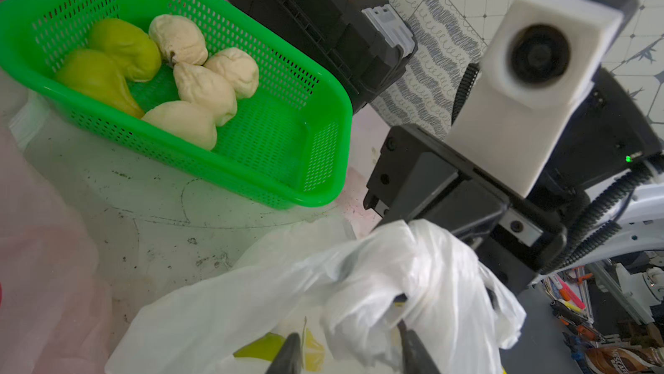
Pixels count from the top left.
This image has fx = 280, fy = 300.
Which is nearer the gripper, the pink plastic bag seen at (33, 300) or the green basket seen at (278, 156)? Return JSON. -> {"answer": "pink plastic bag"}
